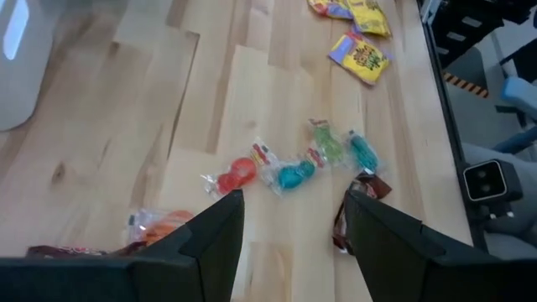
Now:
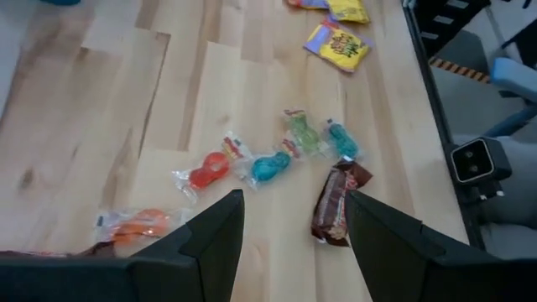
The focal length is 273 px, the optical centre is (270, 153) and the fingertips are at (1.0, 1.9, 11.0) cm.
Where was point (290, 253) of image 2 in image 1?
[312, 261]
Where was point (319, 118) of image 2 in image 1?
[341, 129]
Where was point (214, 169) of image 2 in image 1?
[241, 174]
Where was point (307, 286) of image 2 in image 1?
[327, 294]
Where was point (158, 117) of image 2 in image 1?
[187, 118]
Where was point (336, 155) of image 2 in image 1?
[357, 167]
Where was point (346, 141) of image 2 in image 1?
[367, 153]
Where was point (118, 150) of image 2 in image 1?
[148, 149]
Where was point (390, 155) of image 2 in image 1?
[407, 170]
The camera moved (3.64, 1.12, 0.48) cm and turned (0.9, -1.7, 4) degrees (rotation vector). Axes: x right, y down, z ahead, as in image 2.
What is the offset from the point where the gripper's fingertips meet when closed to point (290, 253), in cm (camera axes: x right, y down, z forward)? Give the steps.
In image 1: (312, 261)
Lens distortion: small
With the camera's turn undone = (312, 261) rotated by (-0.9, 1.7, -4) degrees = (328, 263)
Disparity in x = 328 - 290 = 38 px
Pixels from centre = 328 - 270 = 58 px
Depth = (focal length * move right - pixels from centre * move ahead) / disparity = (273 * 3.64 - 58 * 0.48) / 38 = (993.72 - 27.84) / 38 = 965.88 / 38 = 25.4 cm
Right of the camera = (x - centre x) * depth / focal length = (290 - 270) * 25.4 / 273 = 1.9 cm
Down from the camera = (y - centre y) * depth / focal length = (253 - 153) * 25.4 / 273 = 9.3 cm
From the fingertips = (right, down, depth) - fingertips = (1.9, 9.3, 25.4) - (1.0, 1.9, 11.0) = (0.9, 7.4, 14.4) cm
Is that point where the fingertips would close? no
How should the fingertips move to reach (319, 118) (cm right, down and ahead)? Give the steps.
In image 1: (341, 129)
Lens distortion: small
With the camera's turn undone = (341, 129) rotated by (-0.9, 1.7, -4) degrees = (348, 128)
Disparity in x = 348 - 319 = 29 px
Pixels from centre = 348 - 270 = 78 px
Depth = (focal length * move right - pixels from centre * move ahead) / disparity = (273 * 3.64 - 78 * 0.48) / 29 = (993.72 - 37.44) / 29 = 956.28 / 29 = 33.0 cm
Right of the camera = (x - centre x) * depth / focal length = (319 - 270) * 33.0 / 273 = 5.9 cm
Down from the camera = (y - centre y) * depth / focal length = (118 - 153) * 33.0 / 273 = -4.2 cm
From the fingertips = (right, down, depth) - fingertips = (5.9, -4.2, 33.0) - (1.0, 1.9, 11.0) = (4.9, -6.1, 22.0) cm
Is that point where the fingertips would close? no
